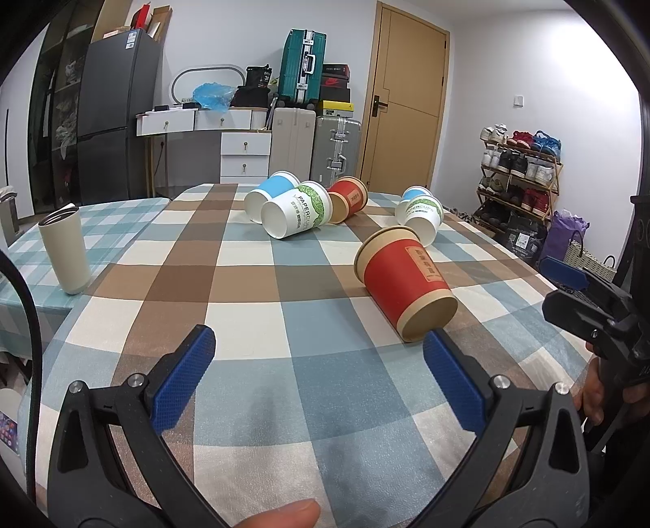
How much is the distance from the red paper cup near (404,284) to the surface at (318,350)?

Straight line: 3 in.

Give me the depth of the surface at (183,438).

Estimated at 4 in.

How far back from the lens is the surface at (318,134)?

The depth is 67 in.

